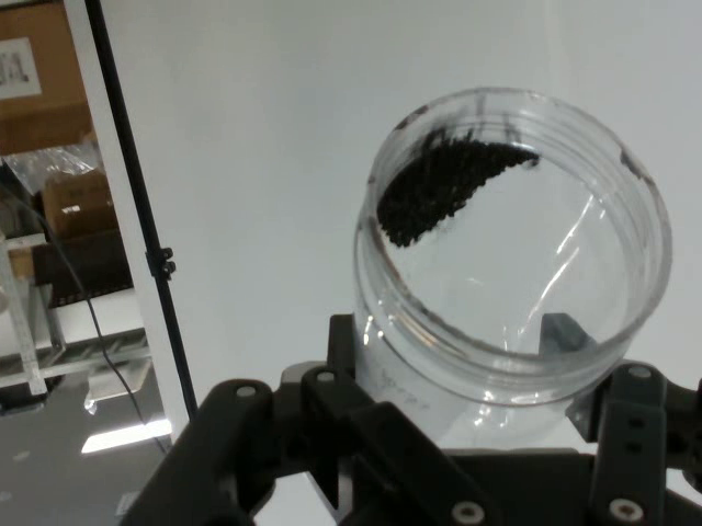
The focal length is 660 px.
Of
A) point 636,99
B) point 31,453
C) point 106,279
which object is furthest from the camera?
point 31,453

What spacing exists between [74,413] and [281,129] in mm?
2746

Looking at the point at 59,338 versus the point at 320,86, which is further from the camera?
the point at 59,338

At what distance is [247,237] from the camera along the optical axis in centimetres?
104.7

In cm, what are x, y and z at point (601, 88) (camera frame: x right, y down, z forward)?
(36.2, -25.3, 97.0)

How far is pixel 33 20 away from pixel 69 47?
0.070 m

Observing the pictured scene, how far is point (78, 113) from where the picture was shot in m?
1.162

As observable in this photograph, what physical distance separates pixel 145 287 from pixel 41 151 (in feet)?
1.215

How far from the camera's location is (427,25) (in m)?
0.966

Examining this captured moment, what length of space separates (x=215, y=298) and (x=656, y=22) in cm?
76.4

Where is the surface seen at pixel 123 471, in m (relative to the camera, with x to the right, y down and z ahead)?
(-1.122, 1.034, 3.292)

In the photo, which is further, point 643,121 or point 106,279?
point 106,279

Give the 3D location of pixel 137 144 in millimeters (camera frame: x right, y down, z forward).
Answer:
(-324, -179, 1011)

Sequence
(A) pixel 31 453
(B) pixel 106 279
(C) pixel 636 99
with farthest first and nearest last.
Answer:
(A) pixel 31 453
(B) pixel 106 279
(C) pixel 636 99

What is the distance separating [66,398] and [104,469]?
0.401 metres

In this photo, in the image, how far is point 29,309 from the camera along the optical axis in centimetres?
342.5

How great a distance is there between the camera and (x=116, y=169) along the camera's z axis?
3.232 ft

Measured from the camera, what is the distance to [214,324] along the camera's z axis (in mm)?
1081

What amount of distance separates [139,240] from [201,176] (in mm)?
134

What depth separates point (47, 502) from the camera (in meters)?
3.341

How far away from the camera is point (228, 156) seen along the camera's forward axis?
3.331 ft

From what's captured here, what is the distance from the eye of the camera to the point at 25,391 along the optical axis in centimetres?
341.1
